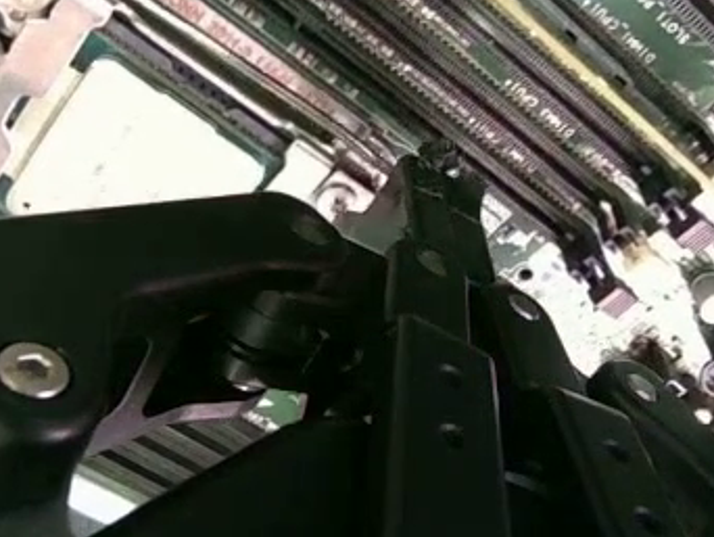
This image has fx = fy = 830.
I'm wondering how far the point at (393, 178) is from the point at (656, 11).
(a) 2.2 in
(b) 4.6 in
(a) 2.2 in
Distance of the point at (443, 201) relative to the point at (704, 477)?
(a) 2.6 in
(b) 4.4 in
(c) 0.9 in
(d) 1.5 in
(a) 2.6 in
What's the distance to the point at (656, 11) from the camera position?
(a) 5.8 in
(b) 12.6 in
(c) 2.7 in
(a) 5.8 in
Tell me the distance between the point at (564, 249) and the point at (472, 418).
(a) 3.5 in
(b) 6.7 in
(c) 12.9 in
(a) 3.5 in
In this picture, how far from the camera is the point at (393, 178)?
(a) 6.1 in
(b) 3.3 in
(a) 6.1 in
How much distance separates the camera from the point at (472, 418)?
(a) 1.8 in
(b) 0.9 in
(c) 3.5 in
(c) 3.5 in
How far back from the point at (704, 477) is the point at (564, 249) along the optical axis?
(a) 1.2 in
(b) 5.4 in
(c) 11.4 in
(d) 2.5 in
(d) 2.5 in
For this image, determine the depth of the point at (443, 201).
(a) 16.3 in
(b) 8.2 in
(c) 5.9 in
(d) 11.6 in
(c) 5.9 in
